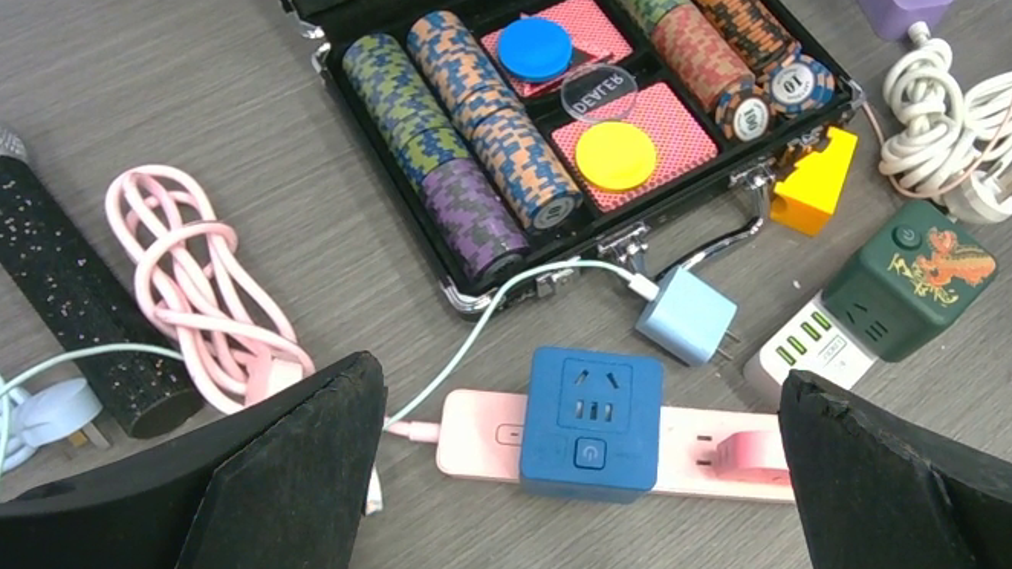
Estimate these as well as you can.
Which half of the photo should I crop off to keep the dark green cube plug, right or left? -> Left
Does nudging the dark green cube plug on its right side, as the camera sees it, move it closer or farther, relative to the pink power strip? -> Closer
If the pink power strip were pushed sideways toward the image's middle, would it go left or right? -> Left
